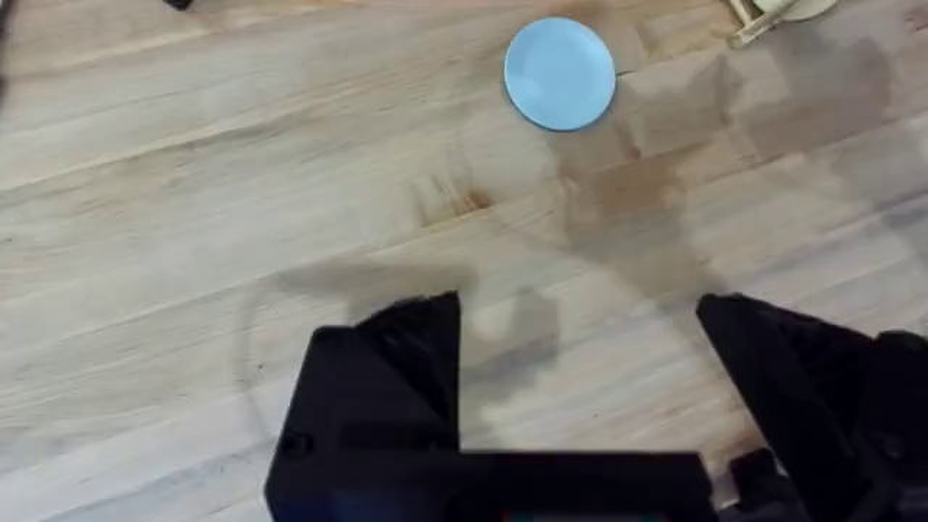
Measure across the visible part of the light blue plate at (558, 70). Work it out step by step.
Physical span ≈ 11.4 cm
Edge pixels: (505, 73), (615, 73)
Apparent span = 615 - 505 = 110 px
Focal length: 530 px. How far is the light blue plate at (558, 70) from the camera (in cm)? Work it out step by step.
Depth = focal length * physical span / apparent span = 530 * 11.4 / 110 = 54.9 cm
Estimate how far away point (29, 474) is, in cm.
43.7
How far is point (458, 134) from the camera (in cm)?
51.5
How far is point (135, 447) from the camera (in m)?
0.45
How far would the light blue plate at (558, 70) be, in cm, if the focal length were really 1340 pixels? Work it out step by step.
Depth = focal length * physical span / apparent span = 1340 * 11.4 / 110 = 138.9 cm
